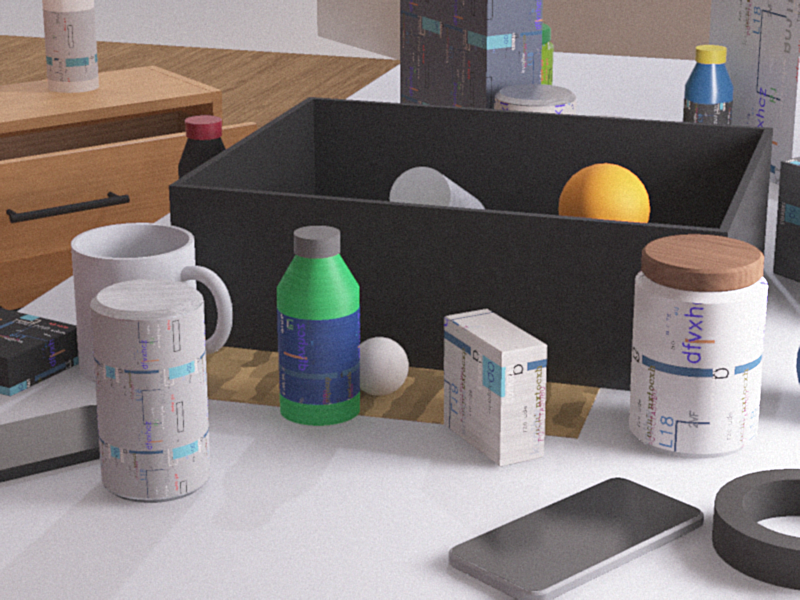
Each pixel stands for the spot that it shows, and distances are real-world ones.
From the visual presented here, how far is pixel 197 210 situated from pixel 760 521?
0.47 meters

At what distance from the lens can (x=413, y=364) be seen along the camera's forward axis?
4.119 feet

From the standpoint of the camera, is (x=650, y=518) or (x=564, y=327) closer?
(x=650, y=518)

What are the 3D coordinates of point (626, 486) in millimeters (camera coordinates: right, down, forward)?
(136, 112, 1054)

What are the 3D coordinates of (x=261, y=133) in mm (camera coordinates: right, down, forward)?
(-112, -134, 1418)

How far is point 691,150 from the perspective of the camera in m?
1.45

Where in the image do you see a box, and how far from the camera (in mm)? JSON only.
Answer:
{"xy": [494, 386], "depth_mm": 1086}

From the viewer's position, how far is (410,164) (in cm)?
152.4

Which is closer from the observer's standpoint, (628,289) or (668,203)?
(628,289)

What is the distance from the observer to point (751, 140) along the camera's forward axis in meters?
1.43

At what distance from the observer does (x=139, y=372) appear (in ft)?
3.35

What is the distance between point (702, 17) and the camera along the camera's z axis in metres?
4.89

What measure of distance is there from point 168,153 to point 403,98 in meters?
0.55

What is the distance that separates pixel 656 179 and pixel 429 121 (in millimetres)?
200

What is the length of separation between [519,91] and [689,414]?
1.883 feet

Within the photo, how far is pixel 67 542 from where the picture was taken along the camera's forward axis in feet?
3.29

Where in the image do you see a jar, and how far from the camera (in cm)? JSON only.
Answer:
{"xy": [697, 345], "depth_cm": 108.0}

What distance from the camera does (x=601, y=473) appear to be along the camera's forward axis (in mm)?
1090

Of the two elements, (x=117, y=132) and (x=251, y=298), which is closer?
(x=251, y=298)
